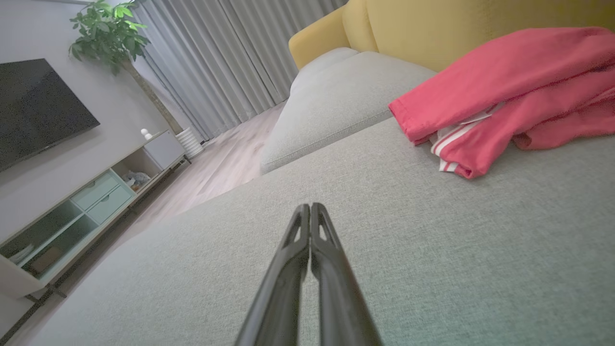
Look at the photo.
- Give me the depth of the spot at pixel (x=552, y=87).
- 7.7 in
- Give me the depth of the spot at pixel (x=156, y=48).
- 127.2 in
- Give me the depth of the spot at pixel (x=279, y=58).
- 128.1 in
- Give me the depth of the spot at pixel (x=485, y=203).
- 7.1 in
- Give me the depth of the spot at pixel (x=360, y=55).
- 49.1 in
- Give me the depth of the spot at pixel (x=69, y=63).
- 89.5 in
